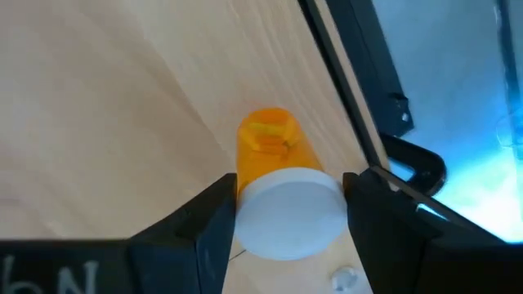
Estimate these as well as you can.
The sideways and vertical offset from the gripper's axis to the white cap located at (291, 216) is 0.1 centimeters right and 0.3 centimeters down.
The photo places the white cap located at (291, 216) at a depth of 9.6 centimeters.
